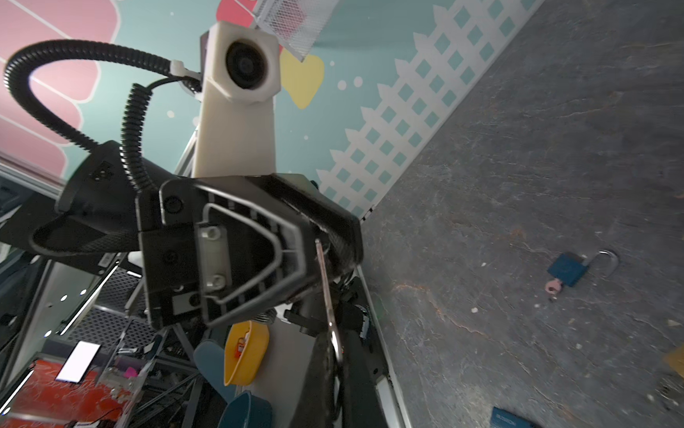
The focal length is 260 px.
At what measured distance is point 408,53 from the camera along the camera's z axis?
0.58 metres

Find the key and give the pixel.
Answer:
[326, 287]

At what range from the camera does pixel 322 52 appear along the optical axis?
1.791ft

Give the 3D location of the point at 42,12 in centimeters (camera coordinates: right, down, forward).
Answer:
(-53.5, -33.7, 44.3)

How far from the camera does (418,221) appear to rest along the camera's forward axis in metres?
0.51

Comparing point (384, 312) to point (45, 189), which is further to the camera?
point (45, 189)

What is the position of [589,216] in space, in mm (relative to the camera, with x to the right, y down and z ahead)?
(276, 2, 296)

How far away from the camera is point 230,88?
0.13 meters

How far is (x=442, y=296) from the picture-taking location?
1.313 feet

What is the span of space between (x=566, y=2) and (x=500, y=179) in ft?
1.12

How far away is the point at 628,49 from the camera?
13.33 inches

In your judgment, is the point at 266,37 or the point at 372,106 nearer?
the point at 266,37

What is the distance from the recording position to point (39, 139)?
53.4 centimetres

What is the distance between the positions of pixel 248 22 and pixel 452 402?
2.204 feet

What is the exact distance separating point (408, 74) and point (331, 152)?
0.25 meters

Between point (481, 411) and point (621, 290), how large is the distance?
0.18 metres

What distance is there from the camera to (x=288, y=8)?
38.6 centimetres

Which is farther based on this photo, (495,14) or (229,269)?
(495,14)
